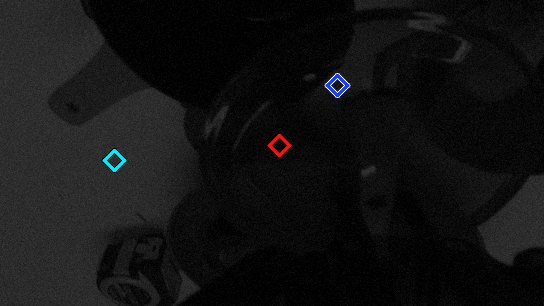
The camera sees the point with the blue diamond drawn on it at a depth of 0.154 metres.
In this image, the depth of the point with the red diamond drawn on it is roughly 0.166 metres.
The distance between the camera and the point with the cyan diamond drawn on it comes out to 0.421 metres.
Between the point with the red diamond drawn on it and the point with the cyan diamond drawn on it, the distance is 0.288 metres.
